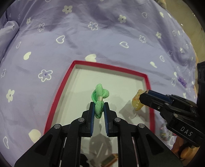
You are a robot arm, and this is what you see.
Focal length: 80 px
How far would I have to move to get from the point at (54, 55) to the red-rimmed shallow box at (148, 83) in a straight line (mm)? About 288 mm.
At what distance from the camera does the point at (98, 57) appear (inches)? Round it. Approximately 9 in.
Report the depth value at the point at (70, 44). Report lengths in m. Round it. Close to 0.23 m.
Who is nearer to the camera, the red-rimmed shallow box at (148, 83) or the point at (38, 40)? It's the red-rimmed shallow box at (148, 83).
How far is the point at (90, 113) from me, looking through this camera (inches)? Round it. It's about 4 in away.
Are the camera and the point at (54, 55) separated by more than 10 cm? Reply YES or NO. YES
